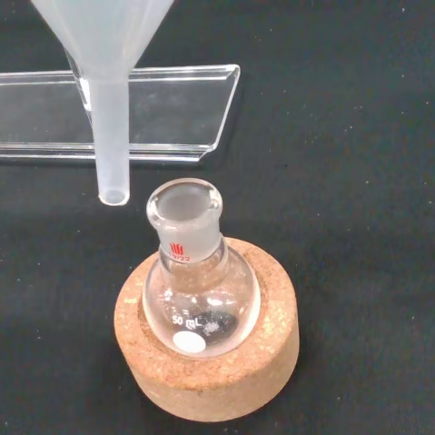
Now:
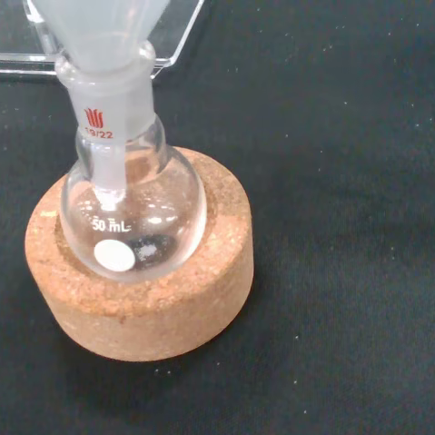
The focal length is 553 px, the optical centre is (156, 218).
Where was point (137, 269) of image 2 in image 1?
[207, 348]
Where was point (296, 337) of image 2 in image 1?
[338, 398]
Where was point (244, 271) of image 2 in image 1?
[293, 346]
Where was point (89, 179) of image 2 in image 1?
[169, 284]
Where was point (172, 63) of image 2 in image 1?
[214, 148]
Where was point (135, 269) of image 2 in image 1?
[206, 349]
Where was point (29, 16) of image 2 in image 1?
[86, 106]
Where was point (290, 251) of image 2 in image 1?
[328, 321]
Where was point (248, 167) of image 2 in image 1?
[287, 244]
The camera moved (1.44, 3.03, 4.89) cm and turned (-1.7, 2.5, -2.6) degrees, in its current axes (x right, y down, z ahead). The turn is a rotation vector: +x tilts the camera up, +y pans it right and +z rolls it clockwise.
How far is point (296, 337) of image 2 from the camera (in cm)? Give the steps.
In image 1: (338, 398)
Lens distortion: small
Without the rotation = (338, 398) rotated by (1.7, -2.5, 2.6) degrees = (302, 385)
Disparity in y = 385 - 337 = 48 px
Pixels from centre = 385 - 218 = 167 px
Depth = (focal length × move down - pixels from centre × move ahead) / disparity = (553 × 3.03 - 167 × 4.89) / 48 = (1675.59 - 816.63) / 48 = 858.96 / 48 = 17.9 cm
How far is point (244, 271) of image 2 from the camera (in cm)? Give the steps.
In image 1: (293, 346)
Lens distortion: small
Without the rotation = (293, 346) rotated by (1.7, -2.5, 2.6) degrees = (261, 333)
Disparity in y = 333 - 271 = 62 px
Pixels from centre = 333 - 218 = 115 px
Depth = (focal length × move down - pixels from centre × move ahead) / disparity = (553 × 3.03 - 115 × 4.89) / 62 = (1675.59 - 562.35) / 62 = 1113.24 / 62 = 18.0 cm
